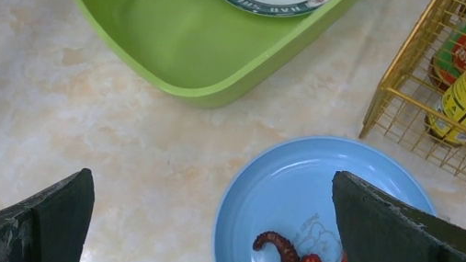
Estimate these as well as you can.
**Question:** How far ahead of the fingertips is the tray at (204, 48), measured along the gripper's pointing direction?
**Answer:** The gripper's remaining advance to be level with the tray at (204, 48) is 11.8 inches.

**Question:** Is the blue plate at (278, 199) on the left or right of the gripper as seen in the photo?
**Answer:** To grasp the blue plate, the jaws have to slide right.

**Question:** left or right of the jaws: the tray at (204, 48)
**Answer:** Measured against the claw, the tray at (204, 48) lies left.

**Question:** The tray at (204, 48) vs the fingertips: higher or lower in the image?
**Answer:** The tray at (204, 48) is higher in the image.

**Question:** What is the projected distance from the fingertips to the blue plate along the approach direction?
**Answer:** The forward distance from the fingertips along the gripper's axis to the blue plate is 4.5 inches.

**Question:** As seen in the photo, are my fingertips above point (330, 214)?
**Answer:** Yes.

